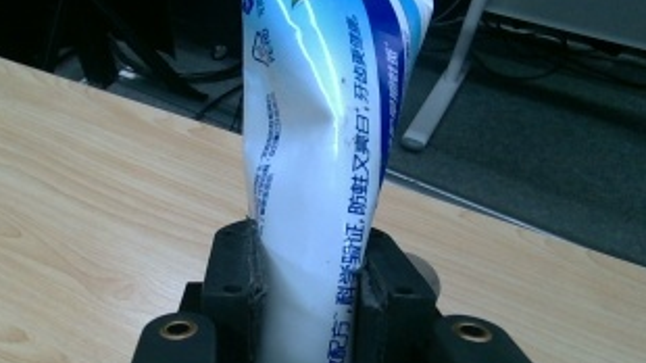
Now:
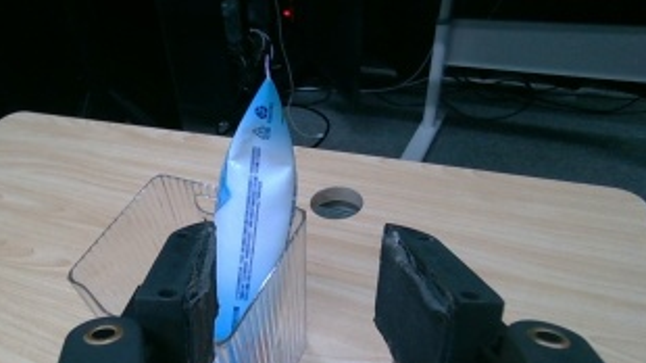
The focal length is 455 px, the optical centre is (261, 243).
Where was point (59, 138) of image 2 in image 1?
[17, 104]
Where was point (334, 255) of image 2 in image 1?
out of view
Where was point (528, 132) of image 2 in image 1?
[556, 101]
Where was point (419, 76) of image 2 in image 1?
[450, 15]
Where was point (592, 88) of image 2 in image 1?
[634, 56]
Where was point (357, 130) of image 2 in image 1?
hidden
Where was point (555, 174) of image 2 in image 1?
[579, 155]
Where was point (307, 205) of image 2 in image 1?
hidden
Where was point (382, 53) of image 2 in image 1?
out of view
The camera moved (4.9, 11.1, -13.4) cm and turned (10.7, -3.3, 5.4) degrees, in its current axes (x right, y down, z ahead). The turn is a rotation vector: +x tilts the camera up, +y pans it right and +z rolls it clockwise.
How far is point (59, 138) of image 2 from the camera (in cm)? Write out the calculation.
Match in image 1: (17, 104)
Lens distortion: small
With the camera's turn undone = (17, 104) rotated by (-10.7, 3.3, -5.4) degrees = (50, 216)
Shift in y = 216 − 138 = 78 px
Pixels from centre = 216 − 243 = -27 px
Depth = (focal length × move down − pixels from centre × move ahead) / shift = (455 × 11.1 − (-27) × (-13.4)) / 78 = (5050.5 − 361.8) / 78 = 4688.7 / 78 = 60.1 cm
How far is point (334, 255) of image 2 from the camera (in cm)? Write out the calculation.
Match in image 1: out of view, so can't triangulate
Depth ≈ 38.0 cm
